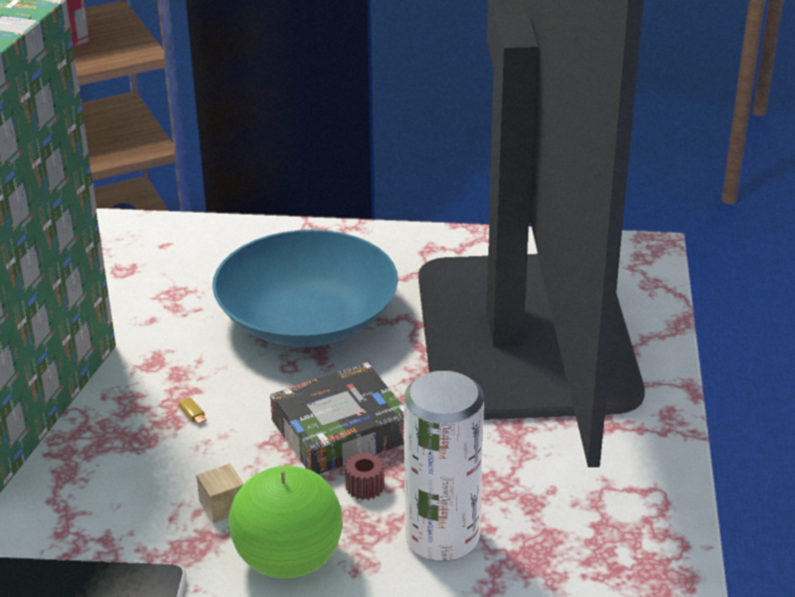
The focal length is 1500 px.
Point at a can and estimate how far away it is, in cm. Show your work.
Location: (442, 465)
Endpoints: (404, 466), (481, 466)
Apparent span = 481 - 404 = 77 px
True span ~ 5.2 cm
Depth = focal length * true span / apparent span = 1500 * 5.2 / 77 = 101.3 cm
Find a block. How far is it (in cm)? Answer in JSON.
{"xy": [218, 491], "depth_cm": 107.5}
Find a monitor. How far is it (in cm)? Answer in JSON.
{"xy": [570, 216], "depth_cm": 97.3}
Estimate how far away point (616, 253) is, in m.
0.85
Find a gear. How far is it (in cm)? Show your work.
Location: (365, 476)
Endpoints: (364, 454), (364, 498)
Apparent span = 498 - 454 = 44 px
True span ~ 3.3 cm
Depth = focal length * true span / apparent span = 1500 * 3.3 / 44 = 112.5 cm
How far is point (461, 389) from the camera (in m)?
1.00
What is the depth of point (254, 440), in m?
1.16
